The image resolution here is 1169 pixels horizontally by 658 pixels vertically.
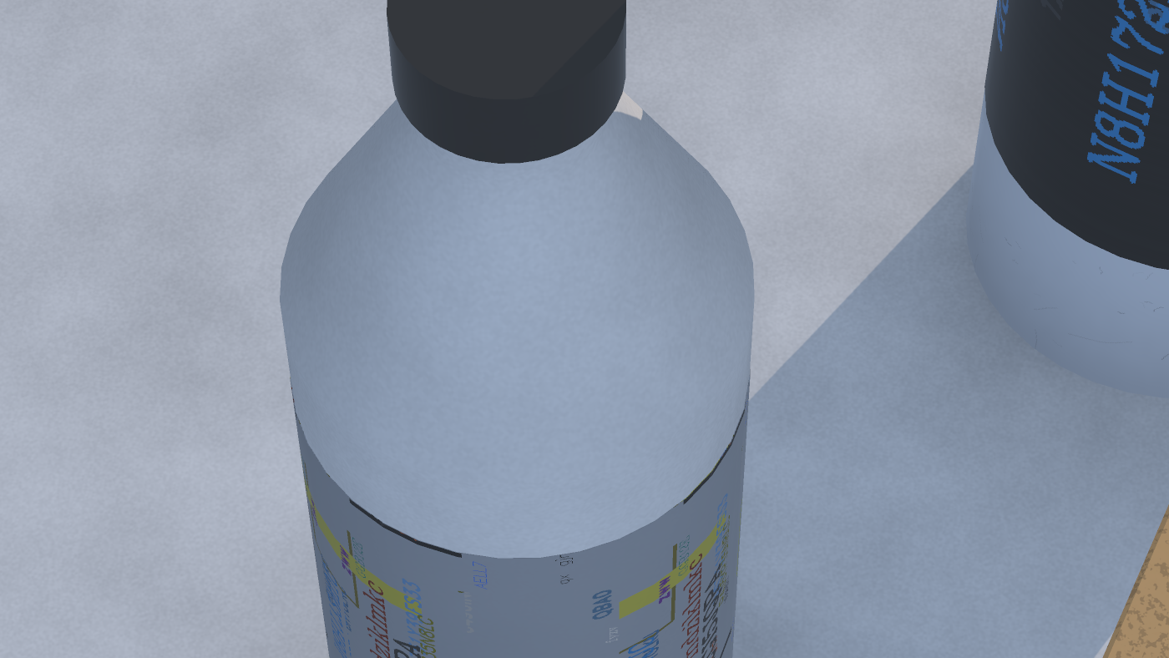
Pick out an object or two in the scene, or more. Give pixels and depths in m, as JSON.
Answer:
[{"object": "bottle", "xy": [520, 355], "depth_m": 0.444}]

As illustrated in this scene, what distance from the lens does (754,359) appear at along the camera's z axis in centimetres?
63.1

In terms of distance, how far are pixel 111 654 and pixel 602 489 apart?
0.166 m

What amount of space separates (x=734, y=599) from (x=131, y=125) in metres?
0.189

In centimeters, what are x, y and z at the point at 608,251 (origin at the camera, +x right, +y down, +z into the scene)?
(0.3, -1.0, 44.1)

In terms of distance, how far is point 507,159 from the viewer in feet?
1.391

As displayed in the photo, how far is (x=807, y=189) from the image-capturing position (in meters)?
0.653

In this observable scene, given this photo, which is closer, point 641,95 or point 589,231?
point 589,231

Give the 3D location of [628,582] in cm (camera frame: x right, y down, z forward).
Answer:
(0.6, 3.6, 48.3)

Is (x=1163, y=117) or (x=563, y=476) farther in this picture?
(x=1163, y=117)

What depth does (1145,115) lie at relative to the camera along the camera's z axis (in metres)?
0.561

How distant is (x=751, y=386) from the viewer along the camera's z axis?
0.627 metres

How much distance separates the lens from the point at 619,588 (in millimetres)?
483

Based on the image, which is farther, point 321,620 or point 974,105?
point 974,105

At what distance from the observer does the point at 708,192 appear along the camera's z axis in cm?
46.7

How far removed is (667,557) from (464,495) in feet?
0.132

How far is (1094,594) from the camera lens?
1.974 feet

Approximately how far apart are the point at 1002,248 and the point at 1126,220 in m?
0.041
